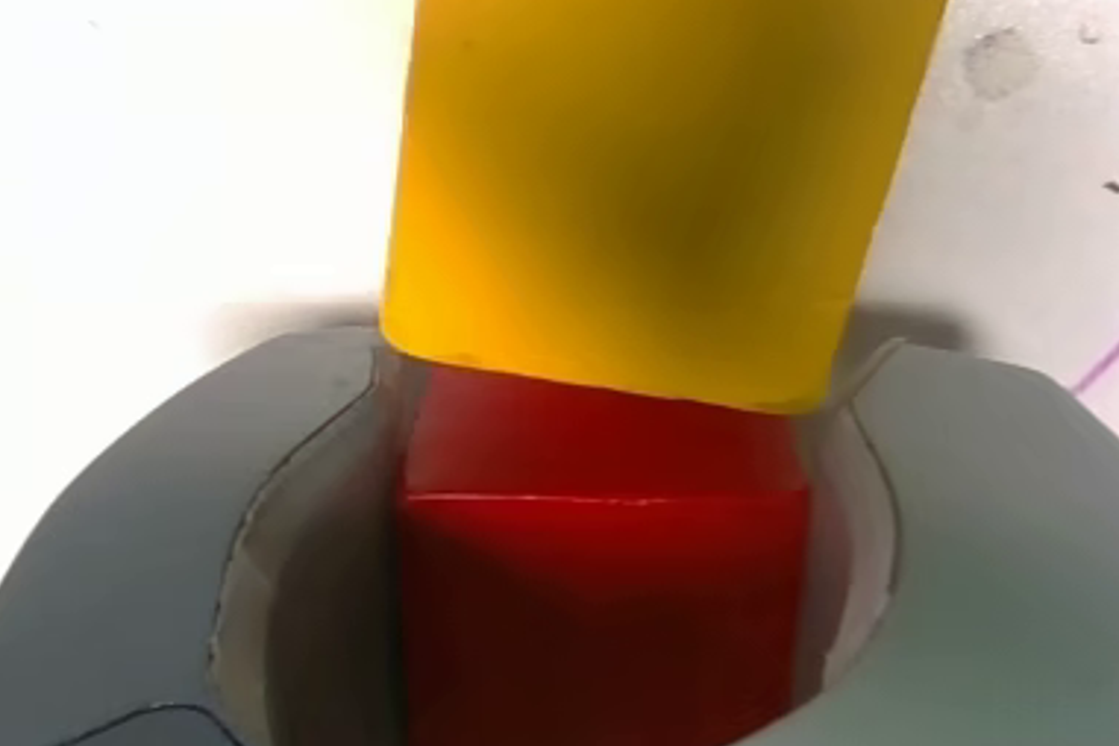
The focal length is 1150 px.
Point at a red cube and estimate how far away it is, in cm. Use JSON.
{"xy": [600, 577], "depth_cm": 10.8}
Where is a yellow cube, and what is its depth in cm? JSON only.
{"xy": [659, 136], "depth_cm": 9.4}
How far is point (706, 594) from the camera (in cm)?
10.7
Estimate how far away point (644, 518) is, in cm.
10.5
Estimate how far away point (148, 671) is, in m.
0.08
